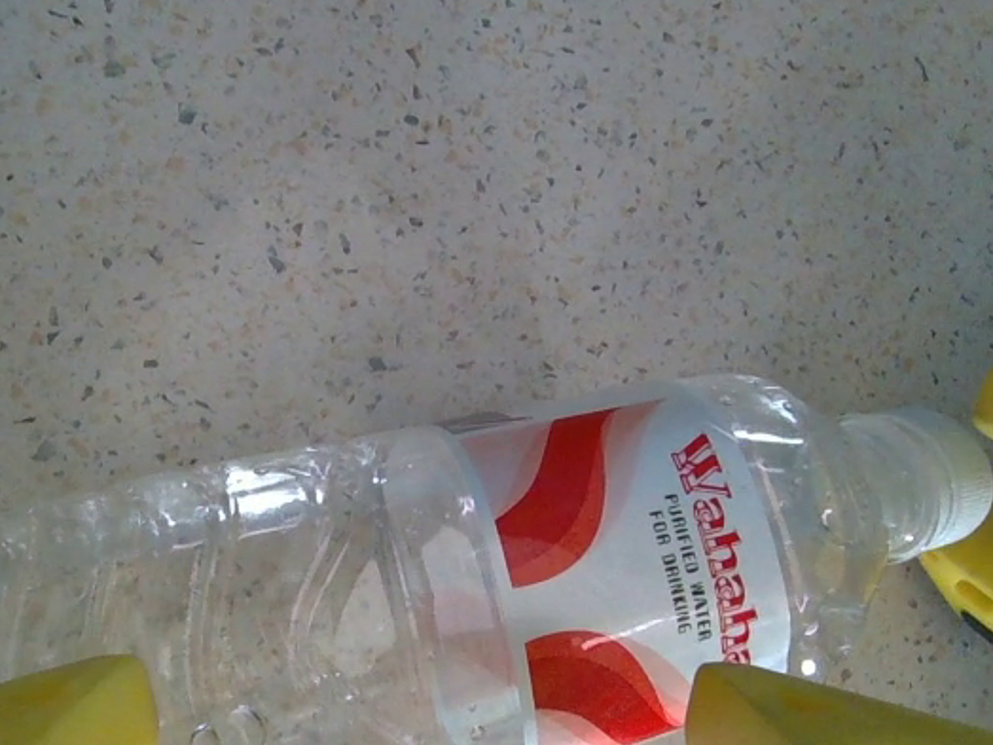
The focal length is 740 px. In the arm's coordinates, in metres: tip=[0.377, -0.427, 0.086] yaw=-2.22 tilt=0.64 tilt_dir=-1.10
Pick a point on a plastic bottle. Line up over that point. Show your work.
Plastic bottle: at (567, 620)
Where the gripper would land: (387, 675)
Gap right in the picture ≈ 0.025 m
Gap up in the picture ≈ 0.008 m
Picture right, in the arm's axes = (cos(yaw), sin(yaw)) = (cos(-2.22), sin(-2.22)) = (-0.605, -0.797)
Picture up, in the arm's axes = (-sin(yaw), cos(yaw)) = (0.797, -0.605)
Move = gap right * picture right + gap up * picture up = 0.025 * (-0.605, -0.797) + 0.008 * (0.797, -0.605) = (-0.009, -0.025) m
New position = tip + move = (0.377, -0.427) + (-0.009, -0.025) = (0.368, -0.452) m
Distance to move = sqrt((-0.009)^2 + (-0.025)^2) = 0.027 m
Lined up before moving (within 0.02 m)? 0.027 >= 0.02, so no
